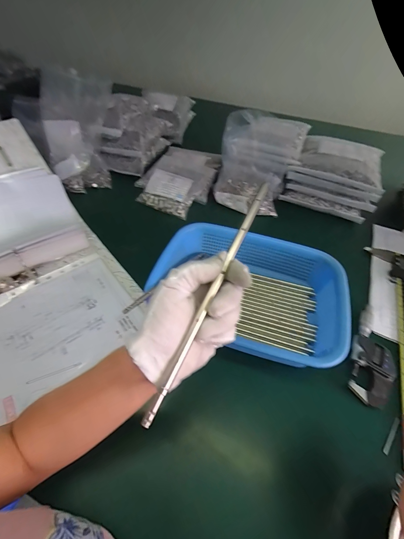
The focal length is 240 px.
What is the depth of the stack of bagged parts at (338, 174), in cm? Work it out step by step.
Opposite edges: (289, 166), (383, 194)
True size ≈ 23.9 cm
Size in the image = √((383 − 289)² + (194 − 166)²) = 98 px
Depth = focal length × true size ÷ size in the image = 240 × 23.9 ÷ 98 = 58.5 cm
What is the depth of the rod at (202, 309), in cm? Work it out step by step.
Opposite edges: (267, 183), (144, 426)
True size ≈ 23.0 cm
Size in the image = √((267 − 144)² + (426 − 183)²) = 272 px
Depth = focal length × true size ÷ size in the image = 240 × 23.0 ÷ 272 = 20.3 cm
